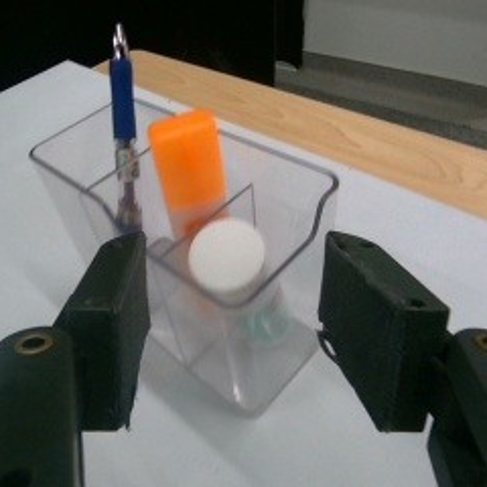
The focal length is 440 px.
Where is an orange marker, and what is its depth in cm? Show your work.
Position in the image: (183, 134)
Endpoints: (161, 180), (222, 164)
Size in pixels = √((222 − 161)² + (180 − 164)²) = 63 px
Physical size ≈ 2.5 cm
Distance = focal length × physical size / size in pixels = 440 × 2.5 / 63 = 17.5 cm
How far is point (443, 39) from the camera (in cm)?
140.7
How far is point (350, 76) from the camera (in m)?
1.70
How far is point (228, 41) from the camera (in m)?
1.31
